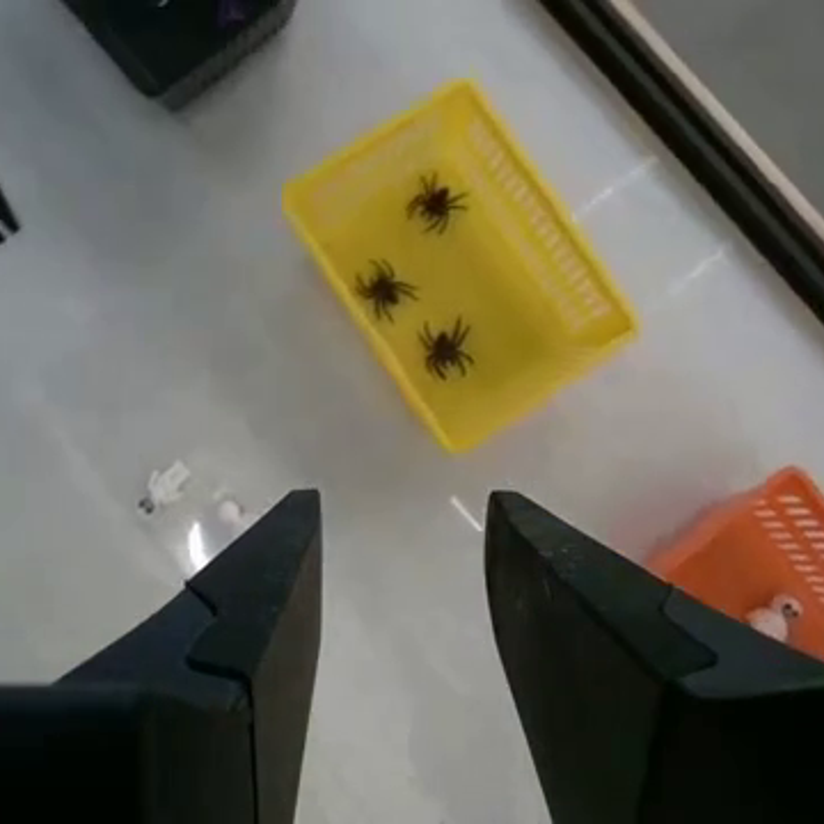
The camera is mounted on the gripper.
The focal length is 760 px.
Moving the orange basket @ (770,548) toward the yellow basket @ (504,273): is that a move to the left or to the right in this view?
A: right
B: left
B
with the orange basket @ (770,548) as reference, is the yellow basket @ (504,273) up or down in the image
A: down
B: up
B
